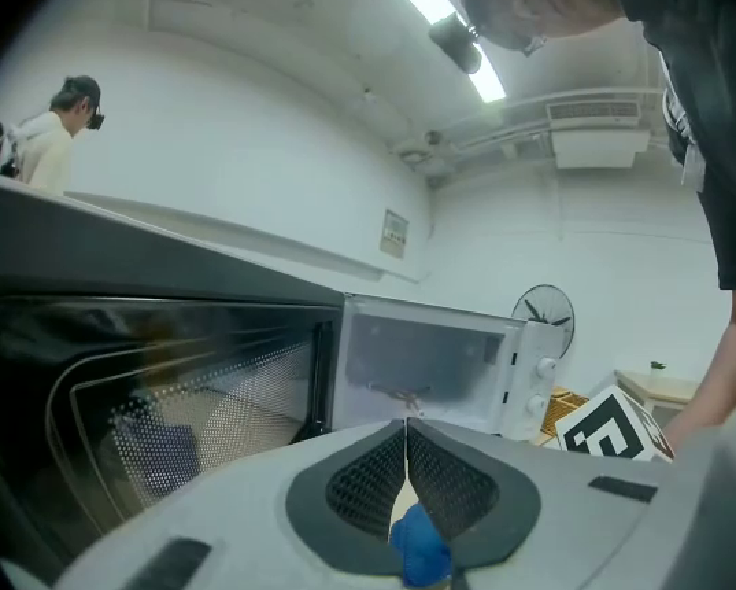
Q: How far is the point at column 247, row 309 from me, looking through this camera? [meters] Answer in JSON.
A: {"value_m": 0.11}
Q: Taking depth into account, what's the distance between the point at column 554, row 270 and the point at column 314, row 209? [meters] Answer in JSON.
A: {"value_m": 2.50}
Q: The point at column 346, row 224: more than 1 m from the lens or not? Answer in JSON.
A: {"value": true}
